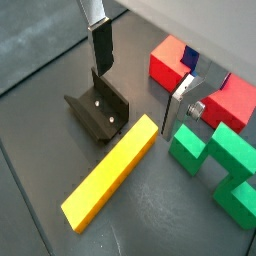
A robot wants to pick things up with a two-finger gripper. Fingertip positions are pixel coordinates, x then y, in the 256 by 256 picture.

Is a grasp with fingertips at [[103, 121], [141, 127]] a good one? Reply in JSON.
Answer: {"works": false, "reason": "finger_hits_object"}

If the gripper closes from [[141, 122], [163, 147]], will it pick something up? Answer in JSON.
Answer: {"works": false, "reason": "off_balance"}

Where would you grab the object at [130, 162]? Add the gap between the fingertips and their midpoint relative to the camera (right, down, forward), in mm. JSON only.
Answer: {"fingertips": [[102, 153], [131, 189]], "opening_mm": 79, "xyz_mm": [-17, 62, 300]}

